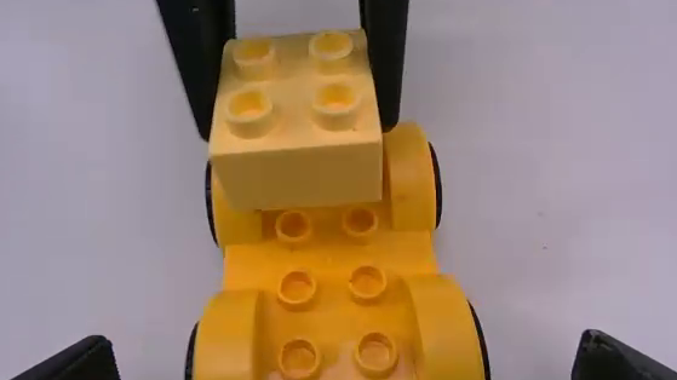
Q: Is it left or right that the curved yellow block at (448, 352) needs to move in order to be horizontally centred in the image?
A: left
Q: Can you tell me whether the gripper should move up or down in the image to get away from the paler yellow block at (297, 131)?
A: down
Q: Which horizontal direction in the frame leads the paler yellow block at (297, 131) to the curved yellow block at (448, 352)?
A: right
Q: With respect to the image's vertical axis, is the paler yellow block at (297, 131) displaced down or up from the curved yellow block at (448, 352)?
A: up
Q: Is the gripper's fingertip position past the paler yellow block at (297, 131) after moving 4 cm forward? Reply YES or NO.
A: YES
